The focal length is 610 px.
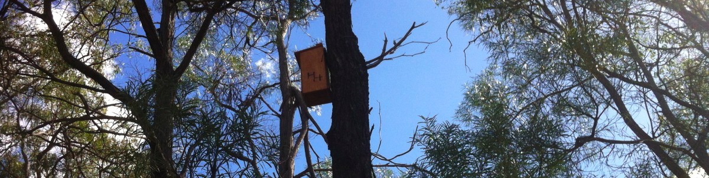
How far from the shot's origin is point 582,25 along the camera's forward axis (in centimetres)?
413

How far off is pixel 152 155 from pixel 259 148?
538mm

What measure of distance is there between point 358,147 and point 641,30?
10.6 ft

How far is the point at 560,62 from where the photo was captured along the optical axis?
405cm

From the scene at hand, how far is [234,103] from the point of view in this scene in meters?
3.26

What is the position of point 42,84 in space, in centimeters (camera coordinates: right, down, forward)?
(-285, -4, 556)

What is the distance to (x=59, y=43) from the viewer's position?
4.07 metres

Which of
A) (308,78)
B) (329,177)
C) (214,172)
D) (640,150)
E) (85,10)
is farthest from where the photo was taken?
(329,177)

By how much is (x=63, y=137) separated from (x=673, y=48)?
4586 mm

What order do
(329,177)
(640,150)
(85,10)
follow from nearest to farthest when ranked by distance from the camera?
(640,150) → (85,10) → (329,177)

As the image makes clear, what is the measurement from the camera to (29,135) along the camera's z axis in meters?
4.62

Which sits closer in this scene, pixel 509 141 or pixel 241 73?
pixel 509 141

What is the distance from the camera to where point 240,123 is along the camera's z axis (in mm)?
2957

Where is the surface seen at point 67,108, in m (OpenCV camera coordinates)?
(-2.70, 0.19, 5.71)

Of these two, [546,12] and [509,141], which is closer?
[509,141]

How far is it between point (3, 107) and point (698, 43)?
18.0 ft

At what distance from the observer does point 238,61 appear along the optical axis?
6.65 metres

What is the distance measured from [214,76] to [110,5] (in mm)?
1286

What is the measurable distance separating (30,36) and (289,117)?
91.7 inches

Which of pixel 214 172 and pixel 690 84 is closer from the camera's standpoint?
pixel 214 172

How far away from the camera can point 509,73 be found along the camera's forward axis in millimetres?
4781

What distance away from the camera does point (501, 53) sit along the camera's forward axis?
4.83m

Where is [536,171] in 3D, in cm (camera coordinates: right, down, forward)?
(109, 50, 364)
